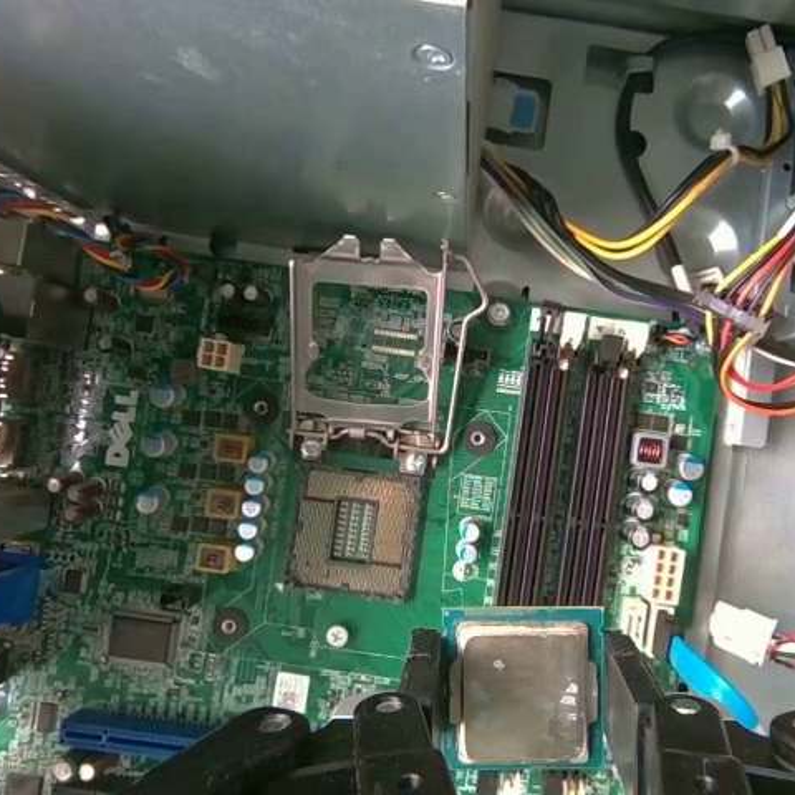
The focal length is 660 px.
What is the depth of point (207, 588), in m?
0.22
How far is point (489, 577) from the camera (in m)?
0.22
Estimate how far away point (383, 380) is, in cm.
22.4
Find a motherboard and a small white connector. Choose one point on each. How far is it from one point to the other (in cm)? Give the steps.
Motherboard: at (284, 467), depth ≈ 22.1 cm
Small white connector: at (739, 630), depth ≈ 22.2 cm
Difference across the image ≈ 16.4 cm
Depth difference = 22.2 − 22.1 = 0.1 cm
Distance = √(difference across the image² + depth difference²) = √(16.4² + 0.1²) = 16.4 cm
